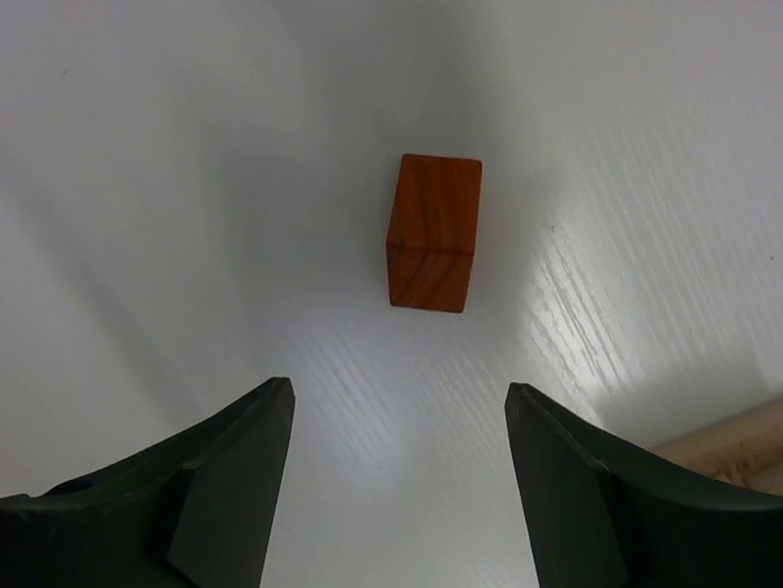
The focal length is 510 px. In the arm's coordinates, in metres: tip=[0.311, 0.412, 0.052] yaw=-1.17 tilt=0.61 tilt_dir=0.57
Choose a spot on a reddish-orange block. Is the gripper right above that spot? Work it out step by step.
Reddish-orange block: at (434, 232)
Where the gripper would land: (413, 333)
Error right in the image ≈ 0.009 m
Error up in the image ≈ 0.043 m
Image right, in the arm's axes = (cos(yaw), sin(yaw)) = (cos(-1.17), sin(-1.17)) = (0.390, -0.921)
Image up, in the arm's axes = (-sin(yaw), cos(yaw)) = (0.921, 0.390)
Move = error right × image right + error up × image up = 0.009 × (0.390, -0.921) + 0.043 × (0.921, 0.390) = (0.043, 0.008) m
Goal = tip + move = (0.311, 0.412) + (0.043, 0.008) = (0.354, 0.420) m
Distance to move = √(0.043² + 0.008²) = 0.044 m
Lined up (within 0.02 m)? 0.044 ≥ 0.02, so no
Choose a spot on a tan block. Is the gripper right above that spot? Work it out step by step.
Tan block: at (747, 443)
Where the gripper would land: (413, 333)
Error right in the image ≈ 0.129 m
Error up in the image ≈ -0.037 m
Image right, in the arm's axes = (cos(yaw), sin(yaw)) = (cos(-1.17), sin(-1.17)) = (0.390, -0.921)
Image up, in the arm's axes = (-sin(yaw), cos(yaw)) = (0.921, 0.390)
Move = error right × image right + error up × image up = 0.129 × (0.390, -0.921) + (-0.037) × (0.921, 0.390) = (0.016, -0.133) m
Goal = tip + move = (0.311, 0.412) + (0.016, -0.133) = (0.327, 0.279) m
Distance to move = √(0.016² + (-0.133)²) = 0.134 m
Lined up (within 0.02 m)? 0.134 ≥ 0.02, so no
